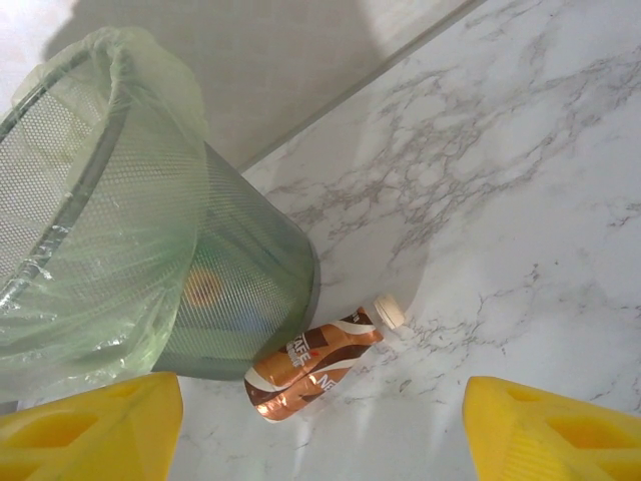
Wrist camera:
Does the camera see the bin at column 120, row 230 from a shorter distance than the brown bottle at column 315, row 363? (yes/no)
yes
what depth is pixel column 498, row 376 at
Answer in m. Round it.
The depth is 0.32 m.
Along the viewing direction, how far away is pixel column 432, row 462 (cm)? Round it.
Depth: 32 cm.
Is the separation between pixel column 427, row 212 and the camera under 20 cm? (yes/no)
no
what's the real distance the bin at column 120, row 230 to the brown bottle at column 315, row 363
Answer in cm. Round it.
About 20 cm.
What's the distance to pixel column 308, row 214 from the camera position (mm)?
Somewhere near 511 mm.
